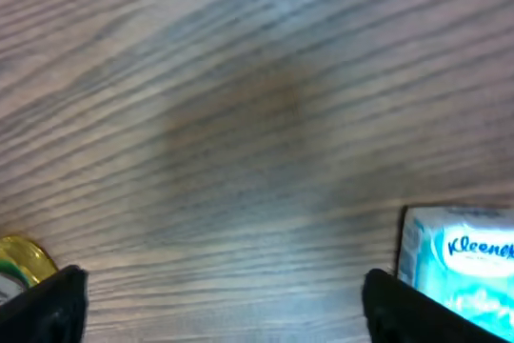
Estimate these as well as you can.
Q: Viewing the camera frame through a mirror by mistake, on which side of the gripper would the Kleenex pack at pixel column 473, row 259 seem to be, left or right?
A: Left
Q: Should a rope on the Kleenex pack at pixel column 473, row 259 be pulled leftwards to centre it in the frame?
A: Yes
